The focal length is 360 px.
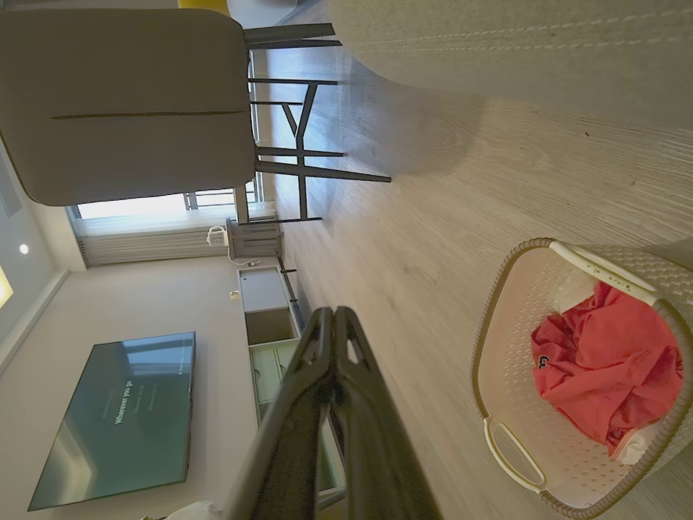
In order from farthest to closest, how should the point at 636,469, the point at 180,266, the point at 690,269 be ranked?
the point at 180,266 > the point at 690,269 > the point at 636,469

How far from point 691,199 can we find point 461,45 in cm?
34.3

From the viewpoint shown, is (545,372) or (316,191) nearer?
(545,372)

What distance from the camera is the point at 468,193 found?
29.50 inches

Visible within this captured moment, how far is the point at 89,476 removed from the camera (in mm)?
1728

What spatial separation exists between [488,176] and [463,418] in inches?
22.28

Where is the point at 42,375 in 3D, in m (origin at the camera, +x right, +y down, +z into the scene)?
(-2.161, 0.827, 2.371)

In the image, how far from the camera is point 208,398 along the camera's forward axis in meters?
2.249

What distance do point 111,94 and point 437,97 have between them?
2.376ft

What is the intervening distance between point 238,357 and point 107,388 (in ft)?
2.770

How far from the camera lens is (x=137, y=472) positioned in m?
1.768

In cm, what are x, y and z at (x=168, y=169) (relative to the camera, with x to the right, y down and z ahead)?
(-45.0, -23.0, 86.7)

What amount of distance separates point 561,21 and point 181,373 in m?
2.628

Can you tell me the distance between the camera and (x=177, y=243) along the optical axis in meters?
3.598

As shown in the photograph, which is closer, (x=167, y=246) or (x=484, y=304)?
(x=484, y=304)

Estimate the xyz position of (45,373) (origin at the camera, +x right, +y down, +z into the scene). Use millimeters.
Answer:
(-2154, 814, 2382)

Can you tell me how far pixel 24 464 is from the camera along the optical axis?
6.046 feet

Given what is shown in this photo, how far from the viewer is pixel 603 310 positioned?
1.406 ft

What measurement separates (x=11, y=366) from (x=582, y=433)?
3.455 metres

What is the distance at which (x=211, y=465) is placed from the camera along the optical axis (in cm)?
187.9

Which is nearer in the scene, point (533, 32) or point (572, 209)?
point (533, 32)

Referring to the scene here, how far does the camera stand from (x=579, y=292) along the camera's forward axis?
18.19 inches

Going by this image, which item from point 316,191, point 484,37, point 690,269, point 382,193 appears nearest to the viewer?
point 484,37
